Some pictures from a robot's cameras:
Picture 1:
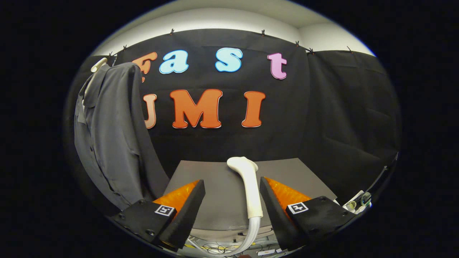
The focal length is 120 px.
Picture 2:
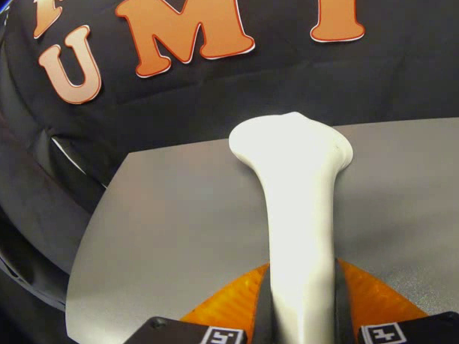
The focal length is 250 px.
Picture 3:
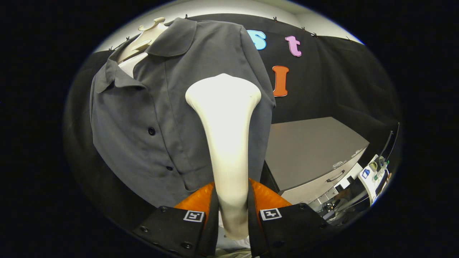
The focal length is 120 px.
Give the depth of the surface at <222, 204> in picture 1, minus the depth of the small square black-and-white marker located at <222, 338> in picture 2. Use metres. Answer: 0.206m.
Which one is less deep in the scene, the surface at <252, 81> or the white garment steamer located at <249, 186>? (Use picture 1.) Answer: The white garment steamer located at <249, 186>.
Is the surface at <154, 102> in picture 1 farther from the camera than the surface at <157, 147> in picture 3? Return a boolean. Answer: True
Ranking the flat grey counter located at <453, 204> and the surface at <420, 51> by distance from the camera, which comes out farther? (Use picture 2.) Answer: The surface at <420, 51>.
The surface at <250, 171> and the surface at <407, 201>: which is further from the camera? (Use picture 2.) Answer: The surface at <250, 171>.
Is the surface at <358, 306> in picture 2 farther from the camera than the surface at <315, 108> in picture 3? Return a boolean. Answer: False
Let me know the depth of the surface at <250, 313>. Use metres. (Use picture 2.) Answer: 0.089m.
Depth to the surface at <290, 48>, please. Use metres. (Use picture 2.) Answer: 0.603m.
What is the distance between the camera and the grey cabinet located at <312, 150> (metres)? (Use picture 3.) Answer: 0.341m.
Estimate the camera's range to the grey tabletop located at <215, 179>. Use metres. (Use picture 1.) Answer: 0.369m.
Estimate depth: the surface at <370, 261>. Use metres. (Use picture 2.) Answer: 0.144m.
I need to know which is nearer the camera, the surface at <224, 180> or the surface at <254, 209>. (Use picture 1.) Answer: The surface at <254, 209>.
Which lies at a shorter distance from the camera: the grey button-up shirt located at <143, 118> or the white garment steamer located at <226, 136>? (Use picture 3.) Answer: The white garment steamer.
